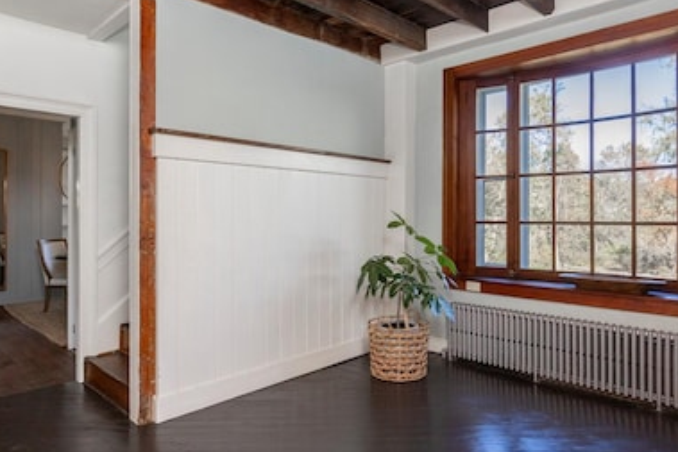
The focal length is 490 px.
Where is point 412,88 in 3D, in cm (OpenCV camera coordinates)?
(66, -123, 436)

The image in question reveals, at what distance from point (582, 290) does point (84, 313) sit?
11.7ft

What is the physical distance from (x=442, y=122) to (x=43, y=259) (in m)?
4.91

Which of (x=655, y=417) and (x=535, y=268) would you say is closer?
(x=655, y=417)

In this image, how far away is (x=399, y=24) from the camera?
12.6ft

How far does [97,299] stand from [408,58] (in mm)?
3158

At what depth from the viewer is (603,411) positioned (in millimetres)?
2992

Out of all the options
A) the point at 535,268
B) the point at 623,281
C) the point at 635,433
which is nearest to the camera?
the point at 635,433

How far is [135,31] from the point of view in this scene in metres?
2.95

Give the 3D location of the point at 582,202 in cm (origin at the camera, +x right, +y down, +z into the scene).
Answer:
(180, -17, 356)

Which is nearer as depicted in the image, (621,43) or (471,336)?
(621,43)

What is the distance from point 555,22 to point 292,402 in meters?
3.17

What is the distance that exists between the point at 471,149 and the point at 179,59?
239 centimetres

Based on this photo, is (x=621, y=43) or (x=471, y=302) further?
(x=471, y=302)

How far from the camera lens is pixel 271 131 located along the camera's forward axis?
353cm

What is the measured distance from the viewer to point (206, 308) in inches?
124

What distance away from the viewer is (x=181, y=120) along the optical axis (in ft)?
9.99

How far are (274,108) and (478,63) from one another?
66.9 inches

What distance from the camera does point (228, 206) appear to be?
326 cm

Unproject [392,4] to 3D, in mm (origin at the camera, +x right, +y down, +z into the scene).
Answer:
(405, -1656, 3637)

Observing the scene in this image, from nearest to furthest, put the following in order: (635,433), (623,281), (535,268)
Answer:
(635,433)
(623,281)
(535,268)

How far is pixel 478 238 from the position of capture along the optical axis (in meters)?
4.11

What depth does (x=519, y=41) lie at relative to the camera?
3693 millimetres
